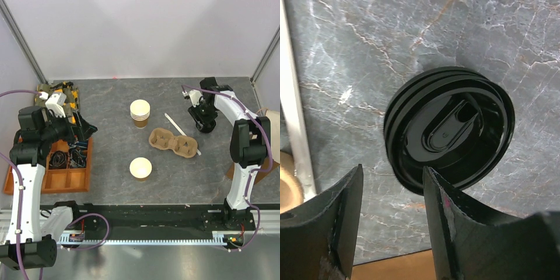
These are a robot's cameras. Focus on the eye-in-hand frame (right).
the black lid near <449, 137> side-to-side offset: 4.1 centimetres right
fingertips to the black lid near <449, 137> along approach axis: 2.8 centimetres
